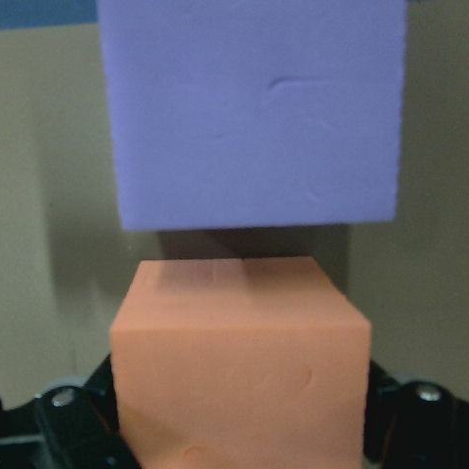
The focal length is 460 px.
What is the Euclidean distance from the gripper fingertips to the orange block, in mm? roughly 50 mm
